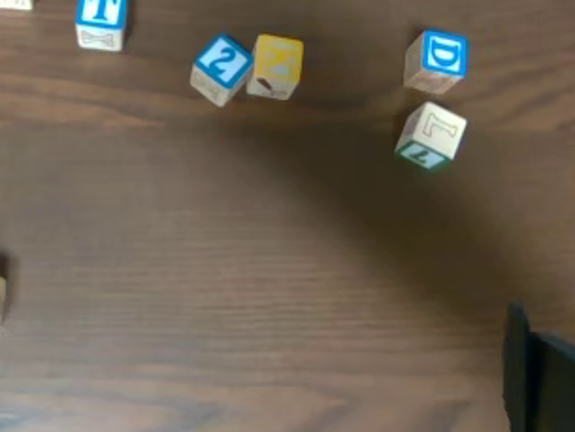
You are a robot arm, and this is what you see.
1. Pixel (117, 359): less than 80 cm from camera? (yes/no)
Yes
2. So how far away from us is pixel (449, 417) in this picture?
Approx. 40.9 cm
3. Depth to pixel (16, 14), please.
Approx. 39.1 cm
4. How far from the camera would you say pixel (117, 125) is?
Approx. 39.3 cm
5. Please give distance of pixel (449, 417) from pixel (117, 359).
Approx. 21.0 cm
